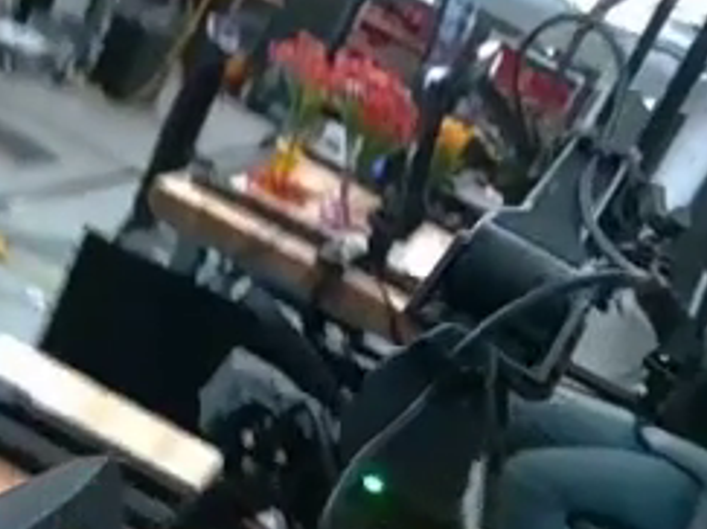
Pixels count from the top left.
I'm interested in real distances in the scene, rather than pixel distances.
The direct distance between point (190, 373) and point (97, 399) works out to 2.8 ft.
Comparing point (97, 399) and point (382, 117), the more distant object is point (382, 117).
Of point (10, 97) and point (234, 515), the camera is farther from point (10, 97).
